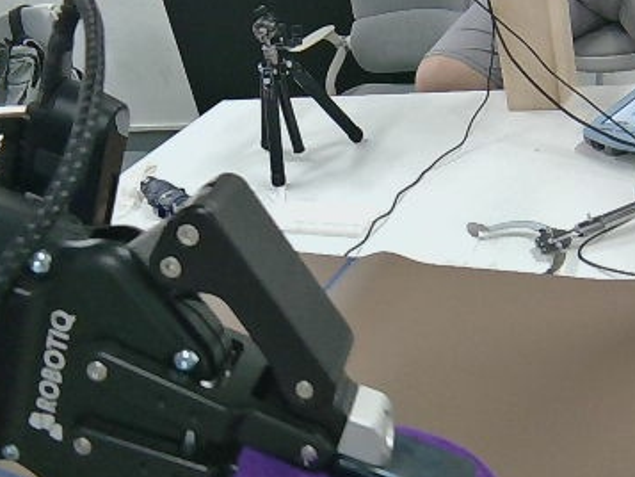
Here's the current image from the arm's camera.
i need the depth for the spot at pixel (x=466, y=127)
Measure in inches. It's roughly 56.3 in from the lens.
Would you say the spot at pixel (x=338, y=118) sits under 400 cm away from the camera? Yes.
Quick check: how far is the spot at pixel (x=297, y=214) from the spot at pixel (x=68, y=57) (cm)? I get 104.6 cm.
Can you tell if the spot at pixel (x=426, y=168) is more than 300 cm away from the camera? No.
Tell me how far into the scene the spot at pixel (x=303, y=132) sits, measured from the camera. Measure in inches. Approximately 63.3 in.
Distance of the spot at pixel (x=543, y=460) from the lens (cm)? Estimated at 61.9 cm.
